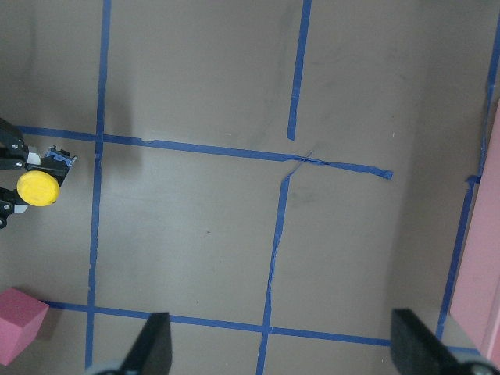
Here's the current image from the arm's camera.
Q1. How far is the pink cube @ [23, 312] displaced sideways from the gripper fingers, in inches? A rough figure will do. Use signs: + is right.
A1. -12

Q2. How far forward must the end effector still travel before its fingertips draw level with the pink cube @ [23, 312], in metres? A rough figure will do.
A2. 0.29

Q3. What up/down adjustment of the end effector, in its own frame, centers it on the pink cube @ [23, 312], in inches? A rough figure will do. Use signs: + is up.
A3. -5

